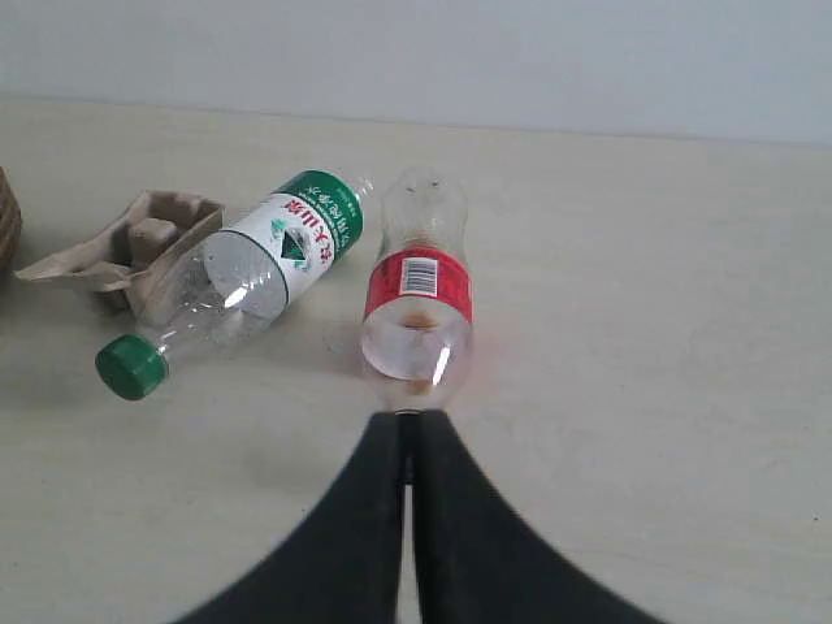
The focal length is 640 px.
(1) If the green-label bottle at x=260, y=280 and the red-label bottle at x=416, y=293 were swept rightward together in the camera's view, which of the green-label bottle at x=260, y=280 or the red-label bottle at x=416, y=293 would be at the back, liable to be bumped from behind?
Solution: the green-label bottle
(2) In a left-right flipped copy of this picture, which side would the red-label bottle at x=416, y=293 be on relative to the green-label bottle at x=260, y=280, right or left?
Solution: left
